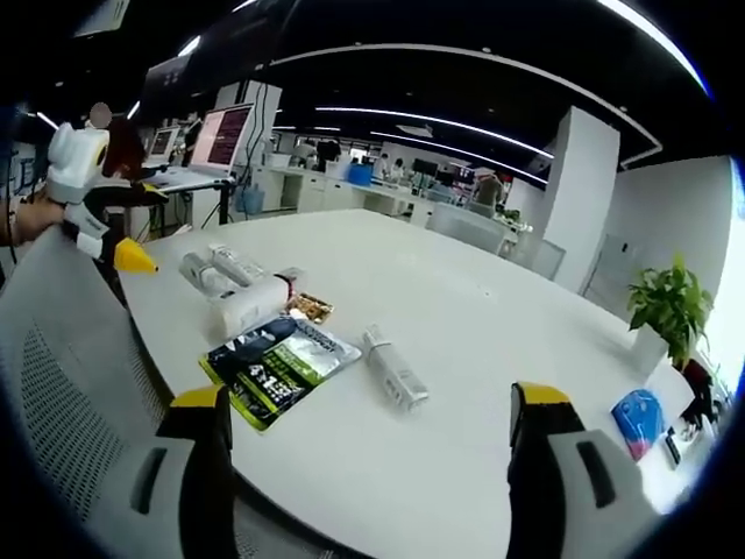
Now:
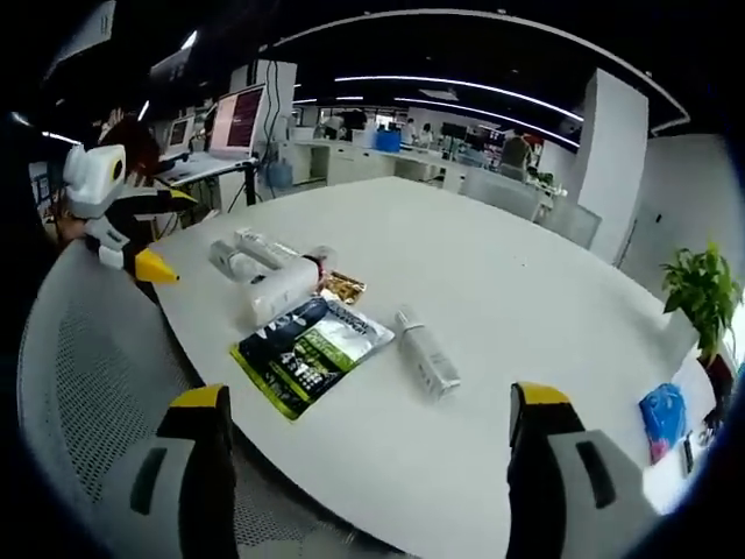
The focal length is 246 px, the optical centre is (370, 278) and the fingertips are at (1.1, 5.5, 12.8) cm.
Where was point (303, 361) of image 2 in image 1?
[271, 374]
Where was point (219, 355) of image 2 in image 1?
[187, 364]
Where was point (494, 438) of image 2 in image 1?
[465, 448]
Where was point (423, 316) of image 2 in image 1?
[389, 337]
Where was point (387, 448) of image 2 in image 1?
[358, 460]
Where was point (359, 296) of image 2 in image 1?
[326, 316]
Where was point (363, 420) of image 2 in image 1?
[333, 433]
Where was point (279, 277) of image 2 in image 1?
[250, 294]
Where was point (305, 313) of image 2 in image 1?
[274, 329]
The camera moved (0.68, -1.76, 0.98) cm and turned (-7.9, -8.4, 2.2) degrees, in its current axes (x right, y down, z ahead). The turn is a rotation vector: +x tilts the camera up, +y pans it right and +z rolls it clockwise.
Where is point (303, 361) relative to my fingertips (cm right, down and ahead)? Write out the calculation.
Same point in image 1: (271, 374)
Lens distortion: too large to triangulate
Depth: about 23.9 cm
Right of the camera: about -7.0 cm
Down from the camera: about 8.6 cm
Offset = (right, down, depth) - fingertips = (-7.0, 8.6, 23.9) - (1.1, 5.5, 12.8) = (-8.1, 3.1, 11.1) cm
If I closed now, would that point be between the fingertips? no
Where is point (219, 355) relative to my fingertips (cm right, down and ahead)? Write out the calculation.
Same point in image 1: (187, 364)
Lens distortion: too large to triangulate
Depth: about 22.8 cm
Right of the camera: about -16.9 cm
Down from the camera: about 8.7 cm
Offset = (right, down, depth) - fingertips = (-16.9, 8.7, 22.8) - (1.1, 5.5, 12.8) = (-18.0, 3.2, 10.0) cm
If I closed now, would that point be between the fingertips? no
